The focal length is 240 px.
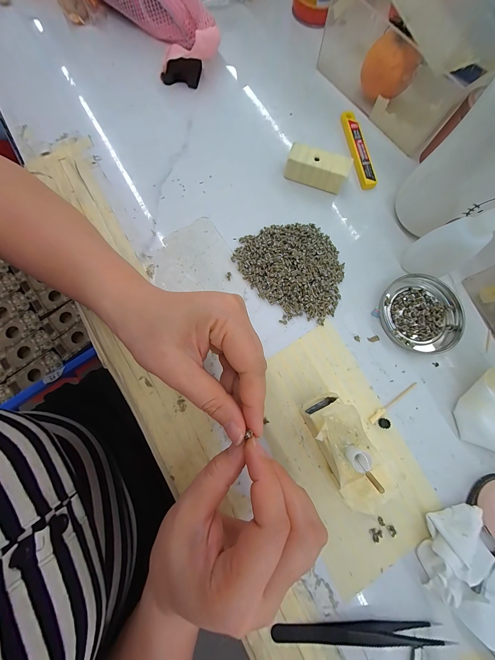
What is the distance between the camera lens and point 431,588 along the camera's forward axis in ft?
0.641

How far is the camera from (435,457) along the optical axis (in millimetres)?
219

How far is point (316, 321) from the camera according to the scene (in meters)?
0.237

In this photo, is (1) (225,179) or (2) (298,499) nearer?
(2) (298,499)

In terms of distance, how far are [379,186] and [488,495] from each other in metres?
0.310

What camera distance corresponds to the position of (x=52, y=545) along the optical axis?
17.6 cm

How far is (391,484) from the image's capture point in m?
0.185

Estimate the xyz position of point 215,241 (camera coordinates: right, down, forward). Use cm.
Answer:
(-3.3, -9.5, 25.2)

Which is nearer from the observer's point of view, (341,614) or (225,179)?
(341,614)

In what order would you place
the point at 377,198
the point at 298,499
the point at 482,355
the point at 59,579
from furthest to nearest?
1. the point at 377,198
2. the point at 482,355
3. the point at 59,579
4. the point at 298,499

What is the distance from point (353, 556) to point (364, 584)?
21 millimetres

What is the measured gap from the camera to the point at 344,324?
23.9cm

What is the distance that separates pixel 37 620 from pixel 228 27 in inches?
25.12

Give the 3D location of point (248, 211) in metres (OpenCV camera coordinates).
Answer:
(0.001, -0.135, 0.268)

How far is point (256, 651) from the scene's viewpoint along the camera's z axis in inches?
7.49

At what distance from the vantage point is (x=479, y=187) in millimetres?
188

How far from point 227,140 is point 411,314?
0.276 metres

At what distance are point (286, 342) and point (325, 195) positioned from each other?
0.572 feet

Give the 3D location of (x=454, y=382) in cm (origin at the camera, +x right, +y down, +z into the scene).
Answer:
(20.0, 4.9, 23.3)

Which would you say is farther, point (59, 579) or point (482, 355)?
point (482, 355)

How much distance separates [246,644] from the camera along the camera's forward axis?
0.193 metres

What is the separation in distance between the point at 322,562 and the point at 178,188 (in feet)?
1.233

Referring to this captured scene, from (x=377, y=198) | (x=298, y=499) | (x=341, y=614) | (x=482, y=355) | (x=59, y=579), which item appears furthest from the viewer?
(x=377, y=198)
